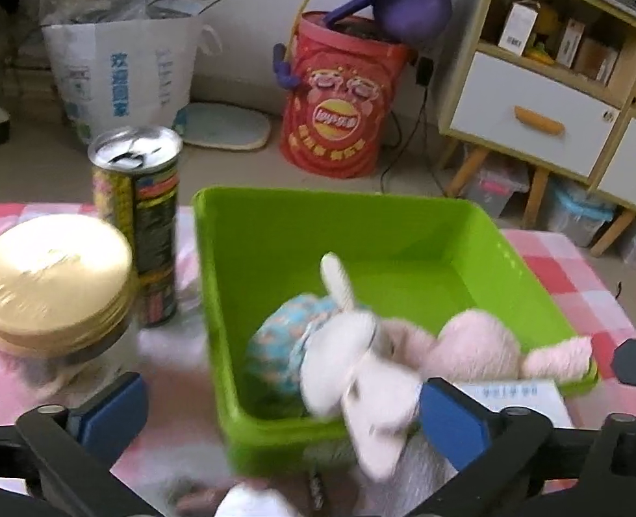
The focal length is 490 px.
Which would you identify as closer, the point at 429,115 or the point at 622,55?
the point at 622,55

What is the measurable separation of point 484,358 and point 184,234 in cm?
26.0

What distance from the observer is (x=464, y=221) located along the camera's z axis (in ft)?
1.414

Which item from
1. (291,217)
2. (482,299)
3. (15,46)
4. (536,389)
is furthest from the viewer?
(15,46)

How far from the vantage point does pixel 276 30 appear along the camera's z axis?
1173 millimetres

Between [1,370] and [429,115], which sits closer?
[1,370]

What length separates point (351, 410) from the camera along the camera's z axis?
0.623ft

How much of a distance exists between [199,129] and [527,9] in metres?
0.826

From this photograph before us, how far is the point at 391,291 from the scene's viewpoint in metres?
0.404

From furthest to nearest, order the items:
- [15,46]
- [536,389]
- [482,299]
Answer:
[15,46] → [482,299] → [536,389]

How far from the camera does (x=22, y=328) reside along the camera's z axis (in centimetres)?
17.7

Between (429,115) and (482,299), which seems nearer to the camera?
(482,299)

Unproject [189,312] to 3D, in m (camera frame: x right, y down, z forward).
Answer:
(-0.093, 0.039, 0.342)

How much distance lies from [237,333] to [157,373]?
0.063m

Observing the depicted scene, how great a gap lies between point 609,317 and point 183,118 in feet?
3.331

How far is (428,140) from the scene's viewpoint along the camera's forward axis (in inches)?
48.99

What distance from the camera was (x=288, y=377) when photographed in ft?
0.846

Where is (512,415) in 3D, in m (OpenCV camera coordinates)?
(0.044, 0.035, 0.099)

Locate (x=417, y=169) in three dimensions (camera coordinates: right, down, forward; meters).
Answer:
(0.262, -0.234, 1.242)

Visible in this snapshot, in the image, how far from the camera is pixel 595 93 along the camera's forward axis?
2.897ft

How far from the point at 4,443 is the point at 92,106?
1.024m

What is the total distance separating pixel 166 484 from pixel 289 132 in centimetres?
99.9

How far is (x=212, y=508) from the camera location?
218mm
